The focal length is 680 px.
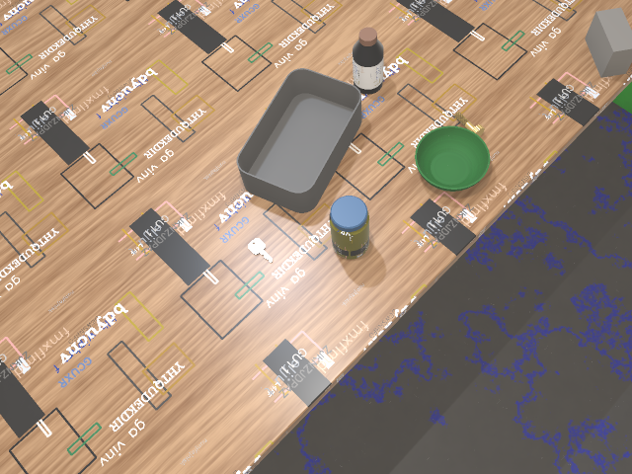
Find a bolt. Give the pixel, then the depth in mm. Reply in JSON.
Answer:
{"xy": [468, 124], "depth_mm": 1164}

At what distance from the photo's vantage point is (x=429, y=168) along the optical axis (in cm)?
114.8

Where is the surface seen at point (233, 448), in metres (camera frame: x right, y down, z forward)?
(-0.119, 0.306, 0.981)

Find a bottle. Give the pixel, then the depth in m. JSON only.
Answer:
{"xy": [367, 62], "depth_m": 1.150}

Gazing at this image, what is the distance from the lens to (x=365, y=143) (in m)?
1.185

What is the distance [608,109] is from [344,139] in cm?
130.7

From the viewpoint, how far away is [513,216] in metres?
1.964

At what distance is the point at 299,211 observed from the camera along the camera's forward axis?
44.56 inches

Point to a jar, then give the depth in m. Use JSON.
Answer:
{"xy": [350, 227], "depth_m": 0.991}

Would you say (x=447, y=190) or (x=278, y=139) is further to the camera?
(x=278, y=139)

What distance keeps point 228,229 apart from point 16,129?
0.463m

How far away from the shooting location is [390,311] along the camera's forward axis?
105.2 centimetres

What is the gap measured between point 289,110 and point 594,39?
558mm

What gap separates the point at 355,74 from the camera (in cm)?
119.6

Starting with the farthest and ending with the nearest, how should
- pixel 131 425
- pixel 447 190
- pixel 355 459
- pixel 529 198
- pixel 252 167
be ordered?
pixel 529 198
pixel 355 459
pixel 252 167
pixel 447 190
pixel 131 425

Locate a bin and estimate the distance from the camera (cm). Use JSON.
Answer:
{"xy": [300, 139], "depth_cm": 119.5}

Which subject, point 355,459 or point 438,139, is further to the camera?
point 355,459

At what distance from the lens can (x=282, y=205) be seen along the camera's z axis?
1.140 m

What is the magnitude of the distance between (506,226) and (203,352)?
46.33 inches

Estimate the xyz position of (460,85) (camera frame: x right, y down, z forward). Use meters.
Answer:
(0.261, -0.273, 1.224)

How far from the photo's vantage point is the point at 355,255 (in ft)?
3.529
